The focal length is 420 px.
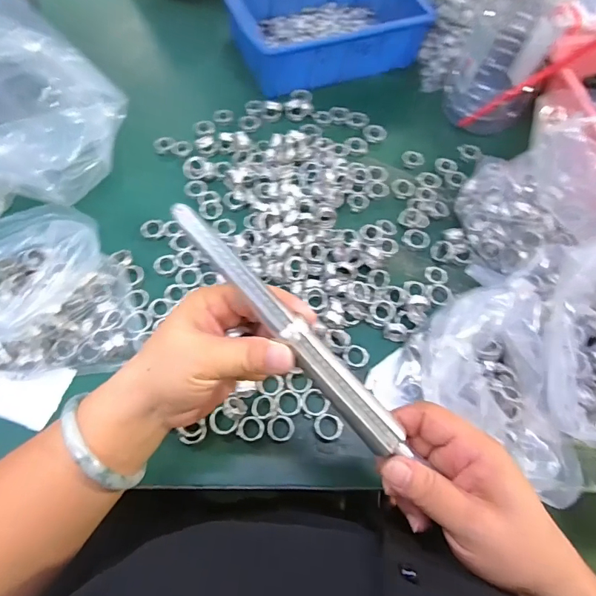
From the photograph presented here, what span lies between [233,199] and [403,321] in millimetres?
224

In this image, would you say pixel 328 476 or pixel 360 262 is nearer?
pixel 328 476

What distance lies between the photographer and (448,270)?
44.5 cm

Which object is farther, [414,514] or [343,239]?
[343,239]

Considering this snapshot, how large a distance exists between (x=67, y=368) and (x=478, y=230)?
423 mm

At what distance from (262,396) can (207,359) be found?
14.6 cm

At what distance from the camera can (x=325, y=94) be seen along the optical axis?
0.584 metres

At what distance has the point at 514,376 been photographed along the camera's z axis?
0.367m

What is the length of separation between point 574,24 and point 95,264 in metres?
0.594

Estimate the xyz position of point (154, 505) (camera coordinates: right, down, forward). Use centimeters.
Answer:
(-14.2, 20.5, 40.6)

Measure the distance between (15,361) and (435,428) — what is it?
345 mm

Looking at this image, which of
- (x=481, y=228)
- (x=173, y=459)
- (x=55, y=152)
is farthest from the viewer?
(x=481, y=228)

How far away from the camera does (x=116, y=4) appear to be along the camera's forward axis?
2.137ft

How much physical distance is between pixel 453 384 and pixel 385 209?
21.6 cm

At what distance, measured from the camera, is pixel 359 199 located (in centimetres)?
47.4

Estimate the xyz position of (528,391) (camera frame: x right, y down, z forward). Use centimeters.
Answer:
(19.0, 7.7, 35.9)

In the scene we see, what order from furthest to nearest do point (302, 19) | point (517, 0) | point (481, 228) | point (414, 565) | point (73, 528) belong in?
1. point (302, 19)
2. point (517, 0)
3. point (481, 228)
4. point (73, 528)
5. point (414, 565)

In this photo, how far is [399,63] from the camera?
0.590 meters

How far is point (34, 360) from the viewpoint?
0.356 meters

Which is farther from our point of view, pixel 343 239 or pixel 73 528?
pixel 343 239

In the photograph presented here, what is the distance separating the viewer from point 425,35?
0.574 meters

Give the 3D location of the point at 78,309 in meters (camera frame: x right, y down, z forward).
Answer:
(-0.204, 0.011, 0.378)

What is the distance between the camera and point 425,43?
57.6 cm
